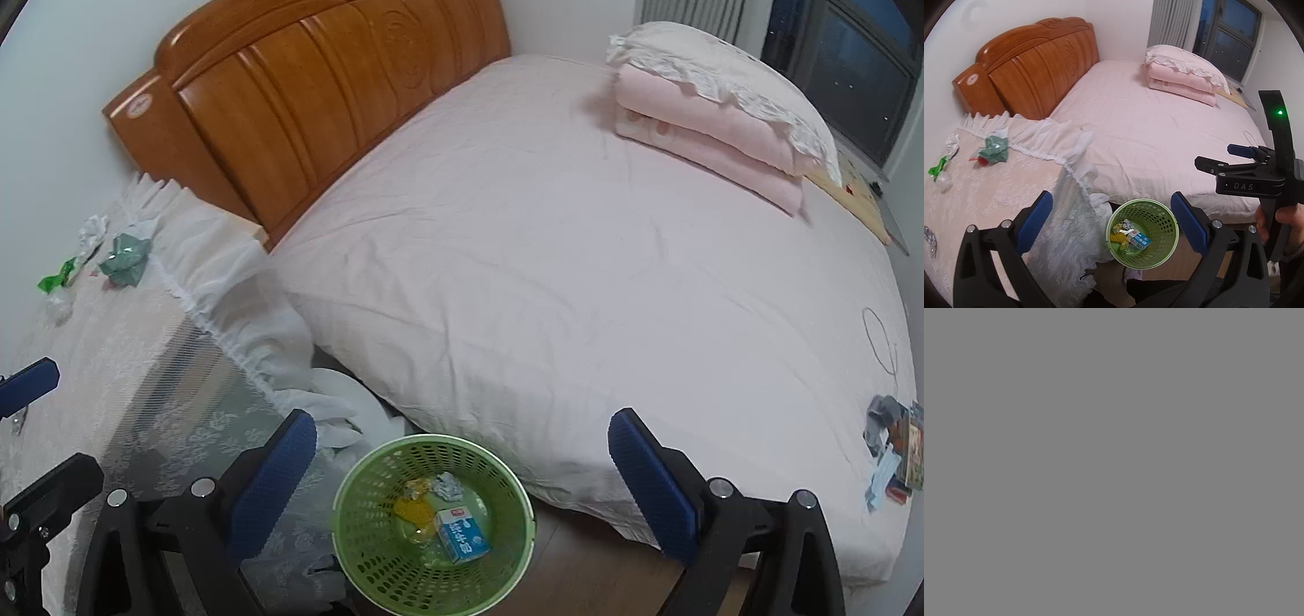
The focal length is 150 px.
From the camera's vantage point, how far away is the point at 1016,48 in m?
0.456

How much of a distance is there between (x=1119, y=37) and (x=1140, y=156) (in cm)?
142.0

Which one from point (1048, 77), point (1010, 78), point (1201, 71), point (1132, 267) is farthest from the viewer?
point (1201, 71)

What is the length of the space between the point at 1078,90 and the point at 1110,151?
2.018ft

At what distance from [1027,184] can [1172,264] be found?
43.13 inches

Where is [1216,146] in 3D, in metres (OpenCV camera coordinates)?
(0.658, -0.054, 0.746)

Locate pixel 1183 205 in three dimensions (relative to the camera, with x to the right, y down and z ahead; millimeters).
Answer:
(51, 36, 90)

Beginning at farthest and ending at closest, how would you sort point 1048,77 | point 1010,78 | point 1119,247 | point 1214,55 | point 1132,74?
point 1214,55, point 1132,74, point 1048,77, point 1119,247, point 1010,78

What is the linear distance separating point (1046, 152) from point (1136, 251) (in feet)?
2.082

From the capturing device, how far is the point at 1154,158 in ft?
2.192

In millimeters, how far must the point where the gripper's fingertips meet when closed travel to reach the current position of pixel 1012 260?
101

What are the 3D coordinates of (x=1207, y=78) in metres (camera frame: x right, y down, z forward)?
(0.762, -0.602, 0.847)

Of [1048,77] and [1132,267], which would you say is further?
[1048,77]

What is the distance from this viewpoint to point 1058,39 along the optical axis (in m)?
0.721

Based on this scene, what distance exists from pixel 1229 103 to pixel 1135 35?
1.276 metres

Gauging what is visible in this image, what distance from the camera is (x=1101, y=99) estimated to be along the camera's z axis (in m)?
0.936

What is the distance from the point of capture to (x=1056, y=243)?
0.249 m

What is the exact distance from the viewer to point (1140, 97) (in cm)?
98.1

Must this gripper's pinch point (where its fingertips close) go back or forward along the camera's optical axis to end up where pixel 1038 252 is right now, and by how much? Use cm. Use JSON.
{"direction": "forward", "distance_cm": 5.2}

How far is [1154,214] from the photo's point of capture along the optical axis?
0.568m

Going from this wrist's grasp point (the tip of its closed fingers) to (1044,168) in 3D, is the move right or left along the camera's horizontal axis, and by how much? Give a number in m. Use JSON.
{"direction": "left", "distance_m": 0.126}

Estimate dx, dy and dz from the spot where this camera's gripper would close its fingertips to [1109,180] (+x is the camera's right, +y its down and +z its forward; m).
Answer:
(-0.005, 0.072, 0.483)

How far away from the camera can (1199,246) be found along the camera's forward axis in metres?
0.061

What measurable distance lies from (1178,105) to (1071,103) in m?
0.760

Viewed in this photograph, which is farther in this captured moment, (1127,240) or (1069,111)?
(1069,111)

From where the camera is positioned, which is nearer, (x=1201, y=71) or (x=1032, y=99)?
(x=1032, y=99)

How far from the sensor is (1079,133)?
0.304 metres
